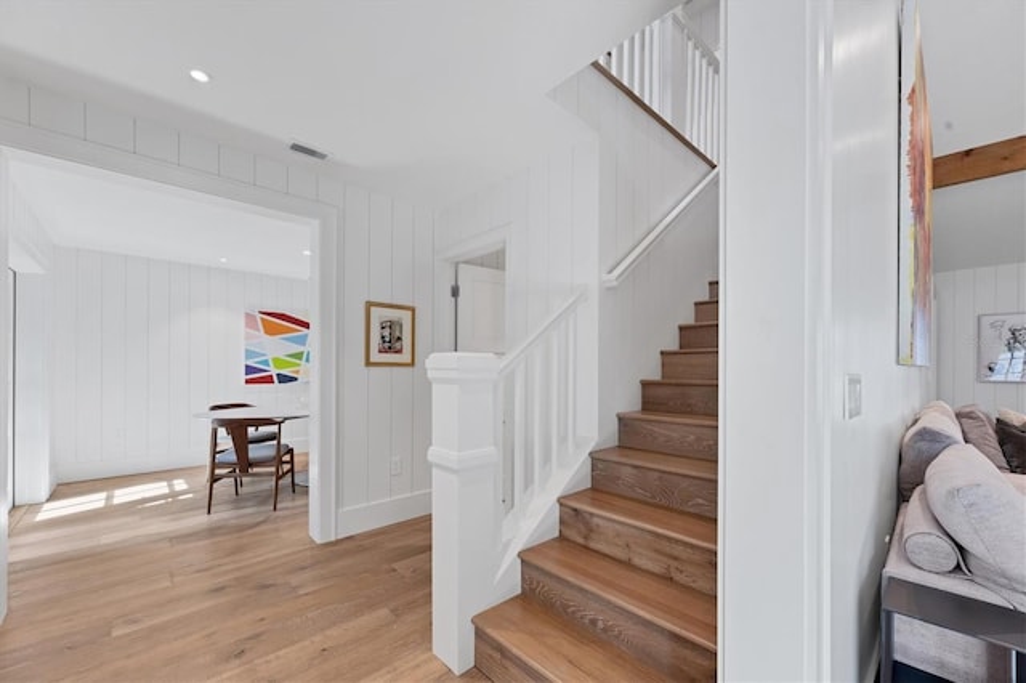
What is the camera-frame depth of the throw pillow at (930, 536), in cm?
128.0
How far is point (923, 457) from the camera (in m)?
1.880
